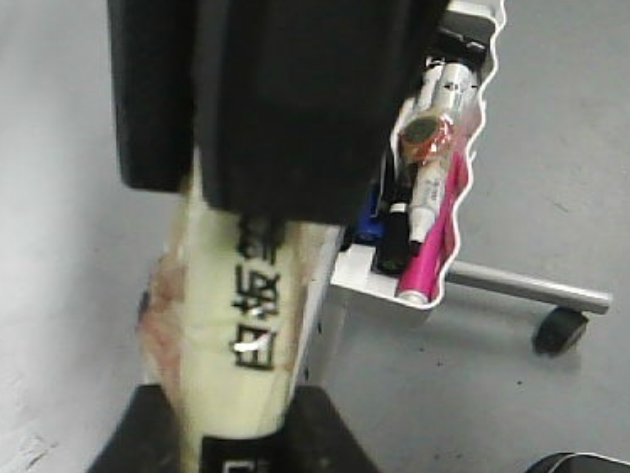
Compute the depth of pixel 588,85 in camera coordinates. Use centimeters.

129.2 centimeters

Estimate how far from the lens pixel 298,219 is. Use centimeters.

9.1 centimeters

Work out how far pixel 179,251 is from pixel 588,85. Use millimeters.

1281 millimeters

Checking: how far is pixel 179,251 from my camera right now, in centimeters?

10.5 centimeters

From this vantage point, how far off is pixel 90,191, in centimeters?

20.1 centimeters

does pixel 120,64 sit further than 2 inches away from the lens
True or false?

True

